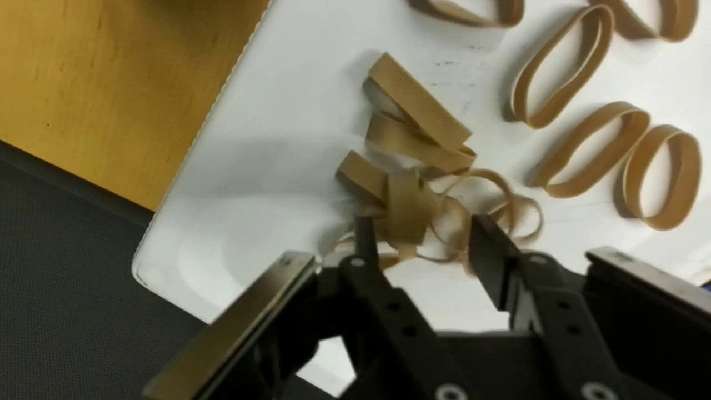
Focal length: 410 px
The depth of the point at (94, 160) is 42.1 cm.
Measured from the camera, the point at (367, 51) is 19.0 cm away.
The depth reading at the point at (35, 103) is 39.8 cm.
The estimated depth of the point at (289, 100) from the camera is 20.4 cm.
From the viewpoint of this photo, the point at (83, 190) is 43.4 cm away.
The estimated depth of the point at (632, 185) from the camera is 20.2 cm.
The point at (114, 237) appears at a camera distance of 41.1 cm.
